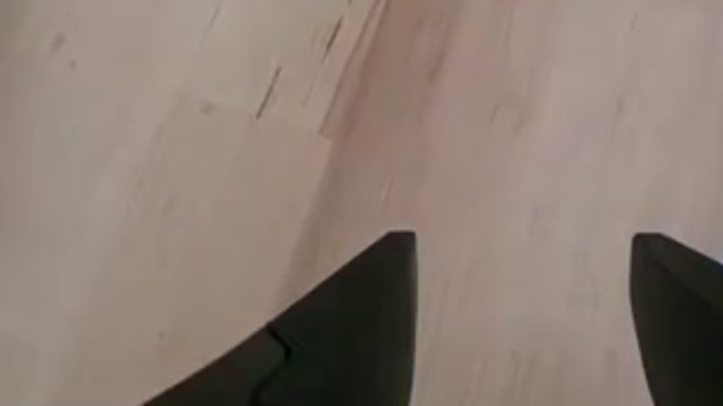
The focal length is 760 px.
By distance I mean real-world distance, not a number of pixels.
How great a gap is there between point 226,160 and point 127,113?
2.9 cm

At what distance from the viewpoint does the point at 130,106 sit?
198 mm

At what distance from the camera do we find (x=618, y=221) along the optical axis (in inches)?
6.78

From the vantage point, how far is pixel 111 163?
0.195 meters

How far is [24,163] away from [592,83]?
14.2 centimetres

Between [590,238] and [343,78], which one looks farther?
[343,78]

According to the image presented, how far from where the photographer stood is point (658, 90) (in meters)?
0.179

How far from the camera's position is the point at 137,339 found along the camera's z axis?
0.181 meters

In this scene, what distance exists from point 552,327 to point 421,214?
1.56 inches

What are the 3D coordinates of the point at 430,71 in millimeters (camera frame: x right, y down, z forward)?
(18, -33, 189)

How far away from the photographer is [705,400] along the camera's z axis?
80 millimetres

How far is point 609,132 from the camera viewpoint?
7.02 inches

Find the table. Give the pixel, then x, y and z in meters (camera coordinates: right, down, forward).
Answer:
(512,327), at (0.034, 0.028, 0.169)

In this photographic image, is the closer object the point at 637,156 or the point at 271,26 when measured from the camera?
the point at 637,156

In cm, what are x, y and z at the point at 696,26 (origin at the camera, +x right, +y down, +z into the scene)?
(8.5, -4.5, 18.2)

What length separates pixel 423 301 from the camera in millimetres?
174

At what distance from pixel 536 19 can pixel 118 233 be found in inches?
4.53
